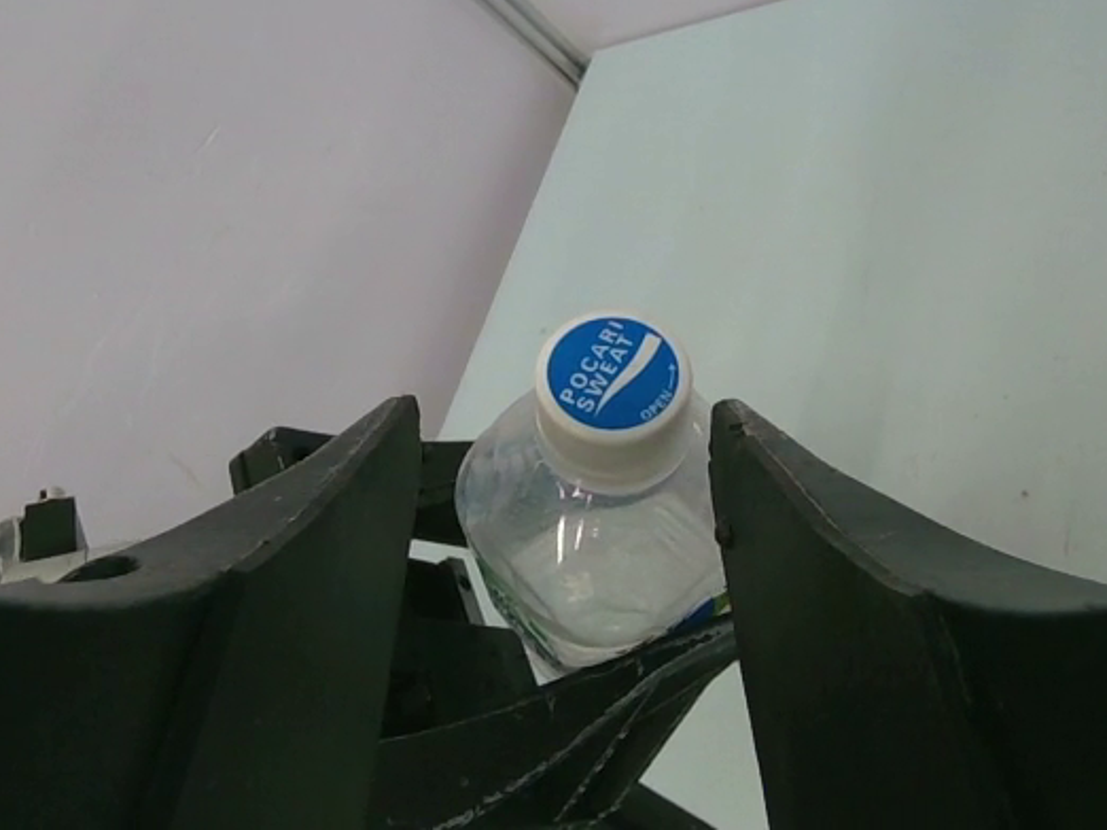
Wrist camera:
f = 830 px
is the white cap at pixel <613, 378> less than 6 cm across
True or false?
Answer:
True
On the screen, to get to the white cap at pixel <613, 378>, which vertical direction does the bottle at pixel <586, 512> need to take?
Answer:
up
